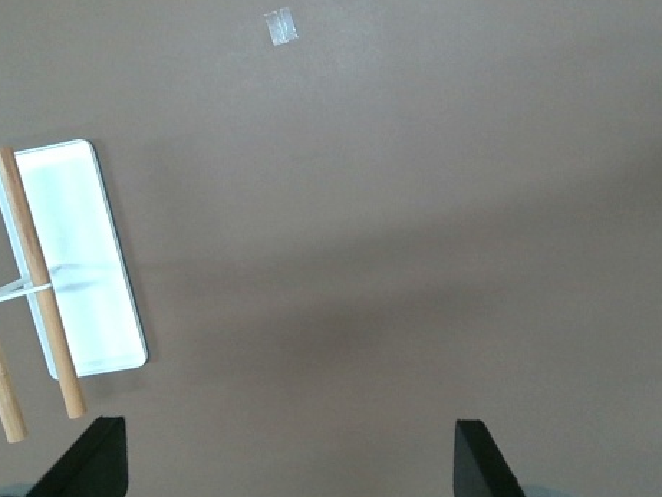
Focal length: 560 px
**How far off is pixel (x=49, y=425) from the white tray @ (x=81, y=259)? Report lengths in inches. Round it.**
Estimated: 8 in.

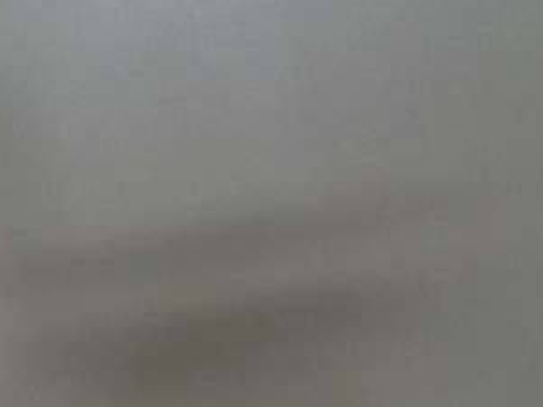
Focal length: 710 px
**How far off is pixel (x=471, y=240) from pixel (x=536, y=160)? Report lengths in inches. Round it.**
Estimated: 3 in.

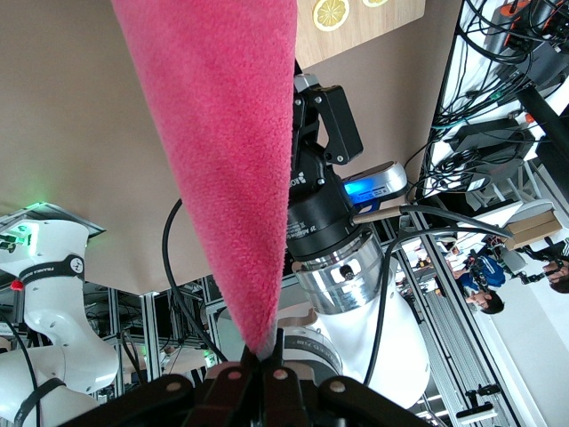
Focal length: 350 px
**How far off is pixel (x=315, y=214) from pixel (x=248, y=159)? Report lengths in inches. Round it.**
Estimated: 6 in.

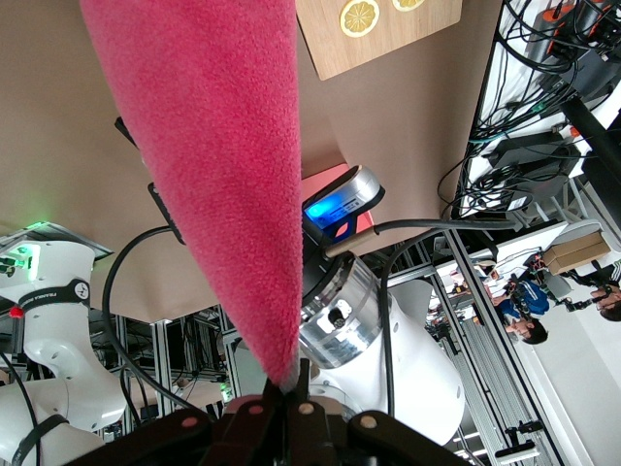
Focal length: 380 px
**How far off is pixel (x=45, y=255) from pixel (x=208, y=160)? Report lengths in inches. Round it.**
Estimated: 35 in.

